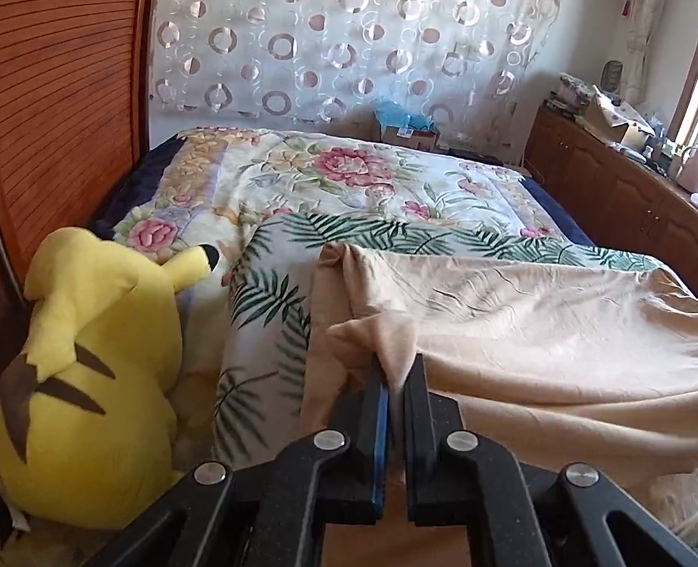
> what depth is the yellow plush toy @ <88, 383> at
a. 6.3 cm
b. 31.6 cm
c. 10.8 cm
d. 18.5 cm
b
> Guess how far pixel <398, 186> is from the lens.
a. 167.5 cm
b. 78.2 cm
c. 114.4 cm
c
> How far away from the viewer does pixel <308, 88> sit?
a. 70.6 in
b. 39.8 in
a
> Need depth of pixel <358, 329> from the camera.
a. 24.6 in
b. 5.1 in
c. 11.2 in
b
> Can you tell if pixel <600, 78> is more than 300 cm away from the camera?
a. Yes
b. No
b
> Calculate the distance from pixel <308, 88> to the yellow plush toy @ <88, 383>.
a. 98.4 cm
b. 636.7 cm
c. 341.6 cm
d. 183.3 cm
d
